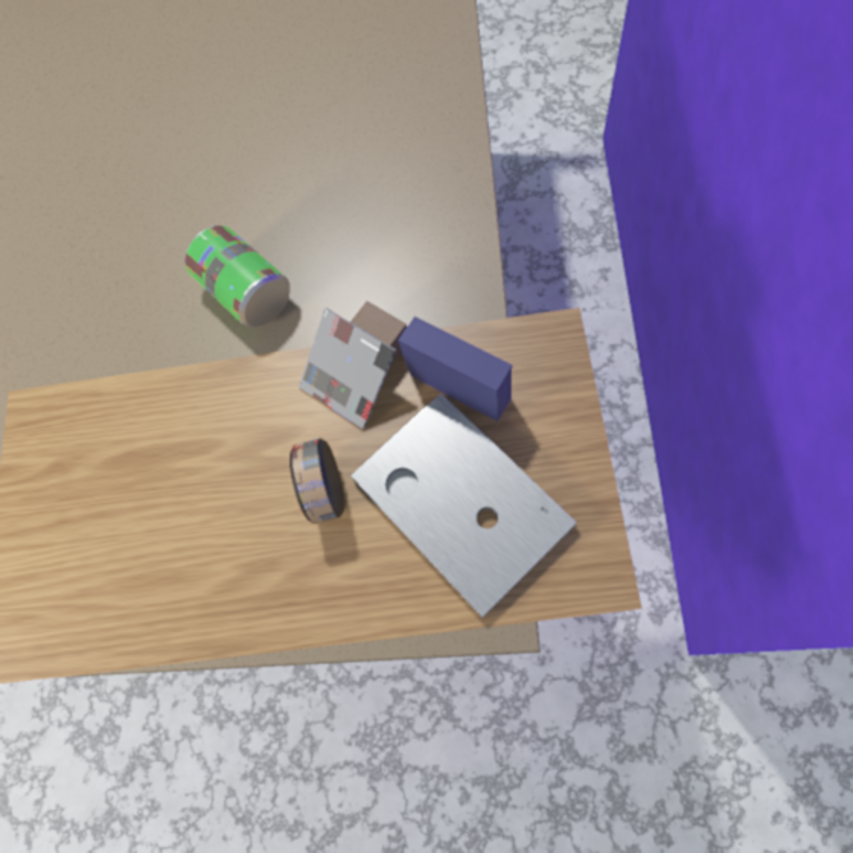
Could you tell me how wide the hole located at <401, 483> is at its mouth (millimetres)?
approximately 36 millimeters
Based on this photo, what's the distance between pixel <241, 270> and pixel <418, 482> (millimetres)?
approximately 309 millimeters
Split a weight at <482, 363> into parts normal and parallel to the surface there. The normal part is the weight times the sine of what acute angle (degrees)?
approximately 90°
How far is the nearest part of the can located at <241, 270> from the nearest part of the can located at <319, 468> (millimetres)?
approximately 170 millimeters
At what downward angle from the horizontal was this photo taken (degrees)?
approximately 70°
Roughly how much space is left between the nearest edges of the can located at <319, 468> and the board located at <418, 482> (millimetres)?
approximately 13 millimeters
